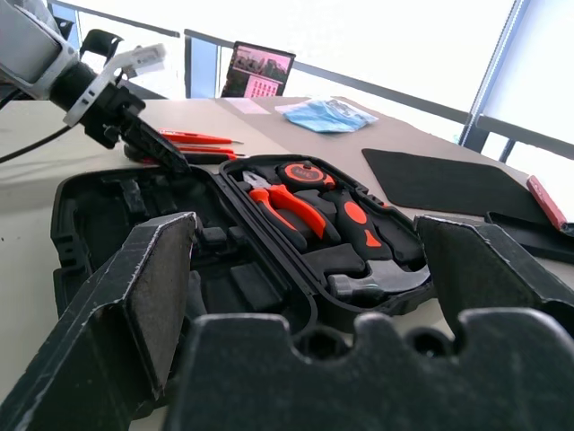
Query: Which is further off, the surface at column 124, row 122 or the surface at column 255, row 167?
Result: The surface at column 255, row 167.
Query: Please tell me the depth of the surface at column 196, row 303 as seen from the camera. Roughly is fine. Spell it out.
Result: Two hundred eight millimetres.
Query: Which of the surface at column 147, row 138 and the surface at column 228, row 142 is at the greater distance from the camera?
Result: The surface at column 228, row 142.
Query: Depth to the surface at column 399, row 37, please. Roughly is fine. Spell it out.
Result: Nine hundred sixty-five millimetres.
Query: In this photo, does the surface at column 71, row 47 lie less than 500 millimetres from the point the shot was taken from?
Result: Yep.
